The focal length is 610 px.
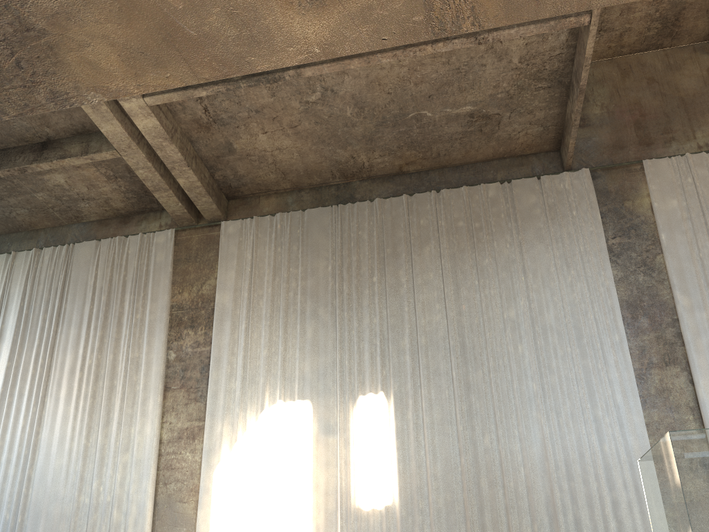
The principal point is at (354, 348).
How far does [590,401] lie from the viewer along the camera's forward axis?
10.3 m

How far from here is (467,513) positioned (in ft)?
32.6

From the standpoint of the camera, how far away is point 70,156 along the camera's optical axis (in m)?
11.5

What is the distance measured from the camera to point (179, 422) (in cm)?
1182

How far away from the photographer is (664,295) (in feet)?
35.6

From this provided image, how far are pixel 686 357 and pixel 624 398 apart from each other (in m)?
1.37

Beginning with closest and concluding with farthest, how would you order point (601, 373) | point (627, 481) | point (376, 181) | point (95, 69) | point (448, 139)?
point (95, 69) → point (627, 481) → point (601, 373) → point (448, 139) → point (376, 181)

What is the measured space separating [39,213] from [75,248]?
122cm

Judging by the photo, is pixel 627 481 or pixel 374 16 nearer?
pixel 374 16

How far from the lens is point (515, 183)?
39.9 feet

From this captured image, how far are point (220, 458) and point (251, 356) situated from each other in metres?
2.05

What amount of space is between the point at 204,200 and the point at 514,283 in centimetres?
658

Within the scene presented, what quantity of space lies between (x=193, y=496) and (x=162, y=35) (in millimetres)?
9173

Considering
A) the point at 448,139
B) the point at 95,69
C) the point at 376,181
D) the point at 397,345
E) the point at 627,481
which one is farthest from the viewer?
the point at 376,181

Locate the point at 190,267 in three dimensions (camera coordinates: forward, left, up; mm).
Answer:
(13182, 3562, 1745)

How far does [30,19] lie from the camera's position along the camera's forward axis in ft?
10.8

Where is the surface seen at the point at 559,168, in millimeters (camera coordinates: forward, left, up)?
(12269, -4139, 3621)

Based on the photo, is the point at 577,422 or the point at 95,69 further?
the point at 577,422

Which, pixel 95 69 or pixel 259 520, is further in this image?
pixel 259 520

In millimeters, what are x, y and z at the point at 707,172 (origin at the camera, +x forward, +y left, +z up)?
(11404, -6612, 3288)

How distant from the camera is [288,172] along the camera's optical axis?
42.2 feet

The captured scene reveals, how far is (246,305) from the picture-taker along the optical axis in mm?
12270

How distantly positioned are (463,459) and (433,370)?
1.72 meters
